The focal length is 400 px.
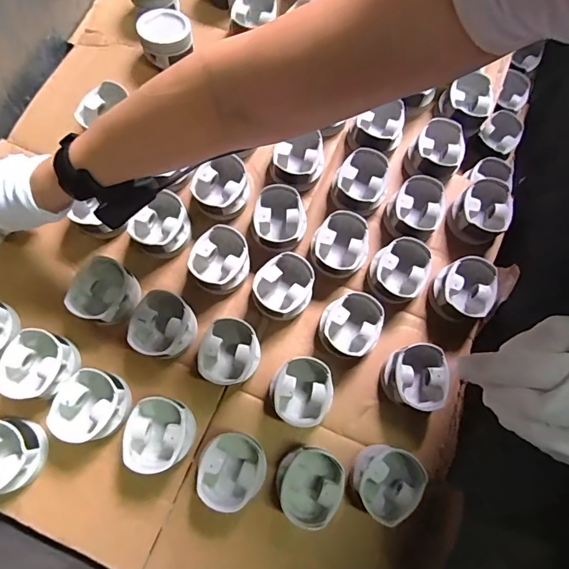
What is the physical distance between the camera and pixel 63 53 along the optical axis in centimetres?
61.8

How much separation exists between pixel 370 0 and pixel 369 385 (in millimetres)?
403

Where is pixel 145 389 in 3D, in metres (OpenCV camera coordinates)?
(-0.166, 0.125, 0.481)

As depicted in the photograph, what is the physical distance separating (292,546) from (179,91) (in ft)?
1.575

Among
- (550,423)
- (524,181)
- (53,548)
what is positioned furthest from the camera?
(524,181)

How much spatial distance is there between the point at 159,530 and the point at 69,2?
75.4cm

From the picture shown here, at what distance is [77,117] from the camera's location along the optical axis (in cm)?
53.4

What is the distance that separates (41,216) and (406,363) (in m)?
0.443

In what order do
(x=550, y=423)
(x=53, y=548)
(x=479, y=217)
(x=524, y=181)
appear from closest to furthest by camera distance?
(x=550, y=423) → (x=53, y=548) → (x=479, y=217) → (x=524, y=181)

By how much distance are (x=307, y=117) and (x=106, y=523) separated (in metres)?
0.461

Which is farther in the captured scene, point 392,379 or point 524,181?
point 524,181

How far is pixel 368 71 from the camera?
0.799 ft

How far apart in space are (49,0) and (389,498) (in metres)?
0.814

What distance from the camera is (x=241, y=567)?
0.447 m

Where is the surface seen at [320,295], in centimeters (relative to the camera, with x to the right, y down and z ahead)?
(4.8, 1.4, 53.7)

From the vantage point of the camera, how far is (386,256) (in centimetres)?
50.8

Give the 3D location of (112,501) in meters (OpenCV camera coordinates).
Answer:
(-0.191, 0.241, 0.446)

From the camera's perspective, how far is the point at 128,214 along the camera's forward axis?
1.443ft

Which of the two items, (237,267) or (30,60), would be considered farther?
(30,60)

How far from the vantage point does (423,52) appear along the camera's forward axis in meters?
0.226

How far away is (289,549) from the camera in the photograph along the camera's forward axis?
1.505ft

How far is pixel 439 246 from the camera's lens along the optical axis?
550 mm

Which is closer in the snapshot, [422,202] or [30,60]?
[422,202]
